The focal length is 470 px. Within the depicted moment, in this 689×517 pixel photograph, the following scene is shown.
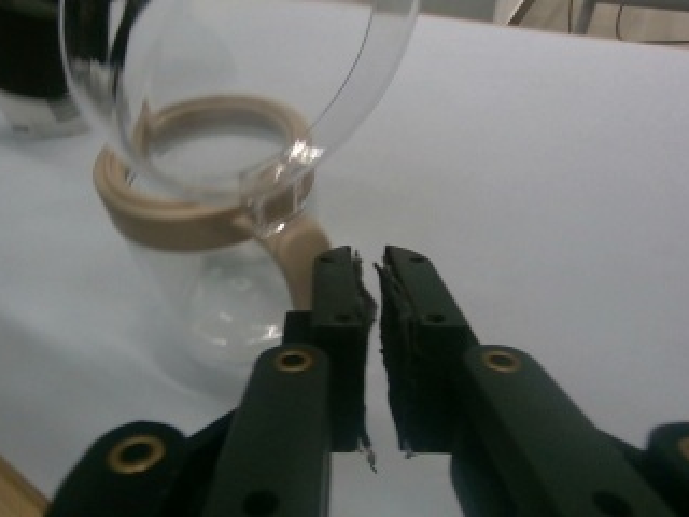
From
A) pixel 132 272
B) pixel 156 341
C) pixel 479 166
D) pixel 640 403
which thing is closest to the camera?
pixel 640 403

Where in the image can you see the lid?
[229, 74]

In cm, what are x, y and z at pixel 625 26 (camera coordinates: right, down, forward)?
(109.7, -90.6, 185.4)

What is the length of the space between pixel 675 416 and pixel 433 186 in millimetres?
169

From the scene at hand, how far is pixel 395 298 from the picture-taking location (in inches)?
3.47

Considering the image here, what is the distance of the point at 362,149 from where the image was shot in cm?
32.6

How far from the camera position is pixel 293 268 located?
137mm

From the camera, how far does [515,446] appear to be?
0.177 ft

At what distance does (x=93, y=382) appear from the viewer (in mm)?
211

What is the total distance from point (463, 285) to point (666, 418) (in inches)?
3.89

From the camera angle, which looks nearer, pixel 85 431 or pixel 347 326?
pixel 347 326

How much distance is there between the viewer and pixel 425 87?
14.98 inches

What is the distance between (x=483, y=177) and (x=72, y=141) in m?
0.30

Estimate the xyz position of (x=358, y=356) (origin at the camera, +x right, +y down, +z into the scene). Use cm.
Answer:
(0.2, 1.7, 8.0)

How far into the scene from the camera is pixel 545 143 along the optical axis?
1.052 feet

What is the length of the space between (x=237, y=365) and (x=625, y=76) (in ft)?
1.21

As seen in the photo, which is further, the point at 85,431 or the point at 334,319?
the point at 85,431

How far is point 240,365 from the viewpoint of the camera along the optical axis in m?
0.21
